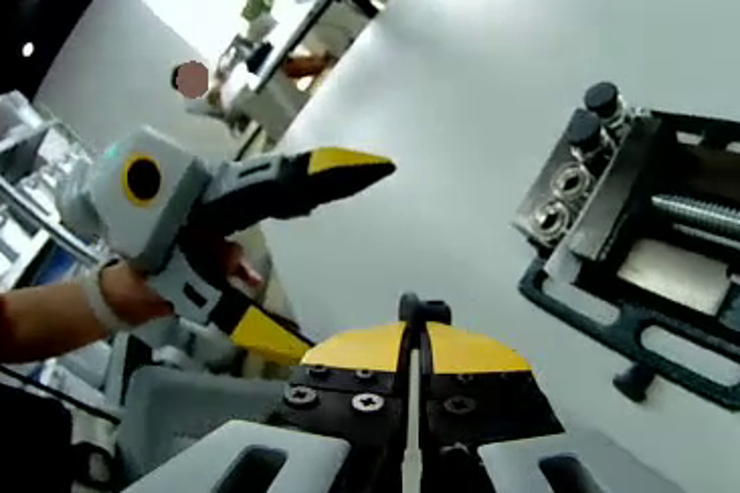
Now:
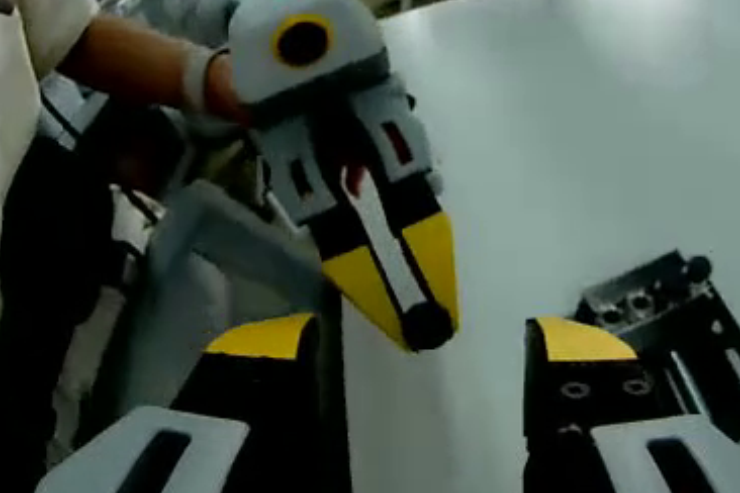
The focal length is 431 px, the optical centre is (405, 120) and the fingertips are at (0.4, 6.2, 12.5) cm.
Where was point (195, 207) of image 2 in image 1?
[148, 386]
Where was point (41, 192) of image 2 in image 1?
out of view
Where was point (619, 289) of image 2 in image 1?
[545, 187]
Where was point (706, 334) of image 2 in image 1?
[684, 151]
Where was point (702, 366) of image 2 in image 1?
[707, 181]
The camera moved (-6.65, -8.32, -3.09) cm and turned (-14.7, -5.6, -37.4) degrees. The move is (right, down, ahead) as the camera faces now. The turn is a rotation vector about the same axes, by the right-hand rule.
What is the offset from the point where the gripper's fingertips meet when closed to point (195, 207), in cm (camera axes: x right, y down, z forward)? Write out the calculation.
Match in image 1: (148, 386)
Lens distortion: large, but it mostly cancels out here
With the camera's turn undone = (148, 386) rotated by (14.7, 5.6, 37.4) degrees = (152, 83)
Parallax in y = 83 - 207 = -124 px
Pixels from centre = 83 - 120 = -37 px
Depth = (focal length * move down - pixels from centre * move ahead) / parallax = (431 * (-8.32) - (-37) * (-3.09)) / (-124) = (-3585.92 - 114.33) / (-124) = -3700.25 / (-124) = 29.8 cm
Right of the camera ≈ -16.1 cm
Down from the camera ≈ 6.7 cm
From the fingertips = (right, down, depth) - fingertips = (-16.1, 6.7, 29.8) - (0.4, 6.2, 12.5) = (-16.5, 0.5, 17.3) cm
If I closed now, would that point be between the fingertips? no
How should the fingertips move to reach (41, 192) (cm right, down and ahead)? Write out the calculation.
Match in image 1: out of view, so can't triangulate
Estimated depth ≈ 19.2 cm
Right of the camera ≈ -22.4 cm
Down from the camera ≈ 4.5 cm
From the fingertips = (right, down, depth) - fingertips = (-22.4, 4.5, 19.2) - (0.4, 6.2, 12.5) = (-22.8, -1.7, 6.7) cm
If I closed now, would that point be between the fingertips? no
